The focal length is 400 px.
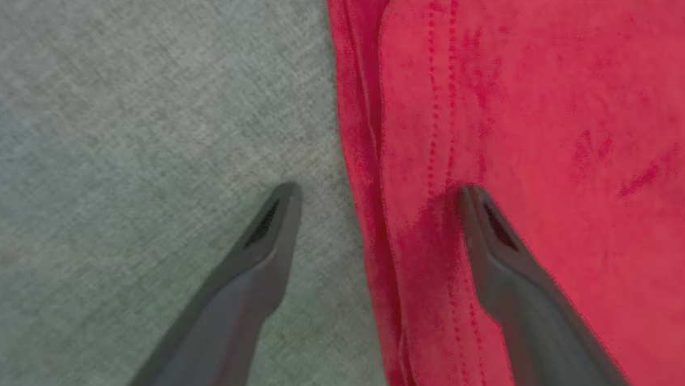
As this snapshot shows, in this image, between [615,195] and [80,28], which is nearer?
[80,28]

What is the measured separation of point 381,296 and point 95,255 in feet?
0.234

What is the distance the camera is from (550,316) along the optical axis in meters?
0.066

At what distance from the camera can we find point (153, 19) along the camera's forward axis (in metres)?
0.092

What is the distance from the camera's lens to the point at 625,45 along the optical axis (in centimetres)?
10.7

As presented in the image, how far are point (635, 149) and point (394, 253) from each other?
3.15 inches

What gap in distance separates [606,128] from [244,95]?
0.337 ft

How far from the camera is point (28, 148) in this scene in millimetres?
92

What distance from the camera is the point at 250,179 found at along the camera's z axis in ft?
0.332

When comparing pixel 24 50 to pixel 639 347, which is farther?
pixel 639 347

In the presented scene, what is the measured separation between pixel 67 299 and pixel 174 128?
48 millimetres

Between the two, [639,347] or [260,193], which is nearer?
[260,193]

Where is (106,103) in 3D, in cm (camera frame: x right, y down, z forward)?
(-5.4, -2.1, 9.3)

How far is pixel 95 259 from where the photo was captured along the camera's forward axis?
98 mm

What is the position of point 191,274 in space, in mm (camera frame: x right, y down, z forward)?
(-38, 20, 103)

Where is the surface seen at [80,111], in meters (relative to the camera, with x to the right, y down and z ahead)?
(-0.060, -0.019, 0.092)

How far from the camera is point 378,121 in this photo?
101mm

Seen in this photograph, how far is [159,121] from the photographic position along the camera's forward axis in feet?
0.314

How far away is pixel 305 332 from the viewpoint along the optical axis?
0.111 metres

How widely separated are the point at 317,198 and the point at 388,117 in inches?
1.08

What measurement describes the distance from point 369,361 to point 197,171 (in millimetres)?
72
